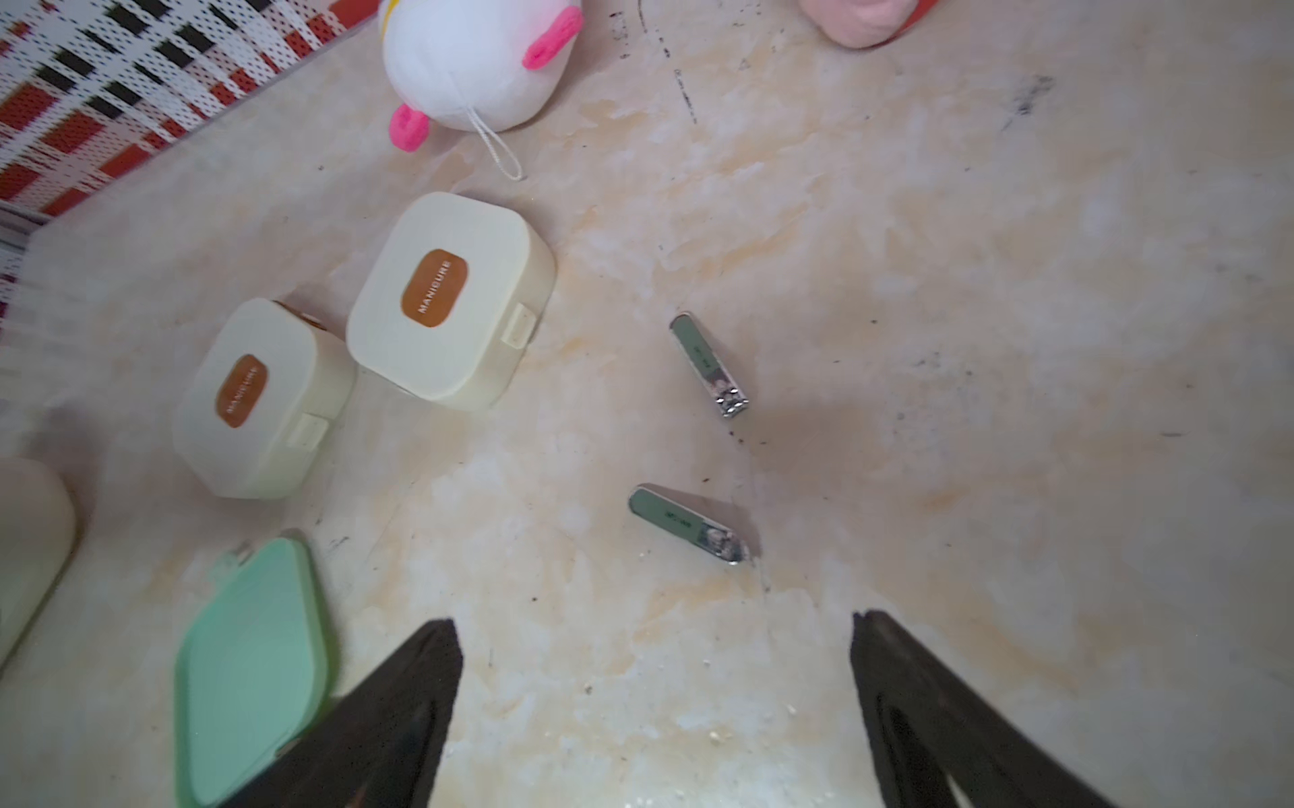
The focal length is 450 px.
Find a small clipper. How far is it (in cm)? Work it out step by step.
Pixel: (716, 380)
Edge pixels: (675, 317), (739, 412)
Apparent size = sqrt((739 - 675)**2 + (412 - 317)**2) = 115 px
Real size ~ 5.7 cm
Depth = focal length * real size / apparent size = 450 * 5.7 / 115 = 22.3 cm
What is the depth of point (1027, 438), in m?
0.173
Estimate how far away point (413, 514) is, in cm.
25.9
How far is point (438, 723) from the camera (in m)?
0.092
